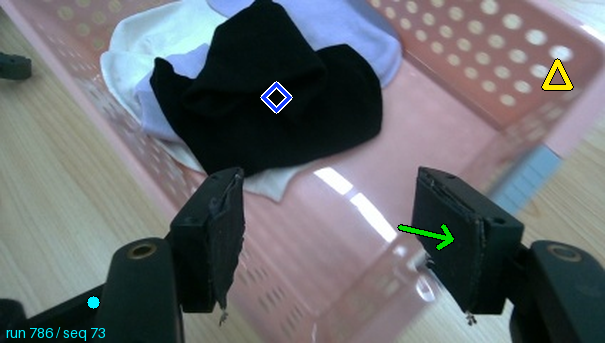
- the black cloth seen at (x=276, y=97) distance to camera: 20.2 cm.
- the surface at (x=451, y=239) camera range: 8.0 cm.
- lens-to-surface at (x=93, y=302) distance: 6.2 cm.
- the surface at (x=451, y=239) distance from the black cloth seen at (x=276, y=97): 14.9 cm.
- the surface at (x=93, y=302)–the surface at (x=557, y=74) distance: 22.8 cm.
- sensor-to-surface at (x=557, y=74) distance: 17.1 cm.
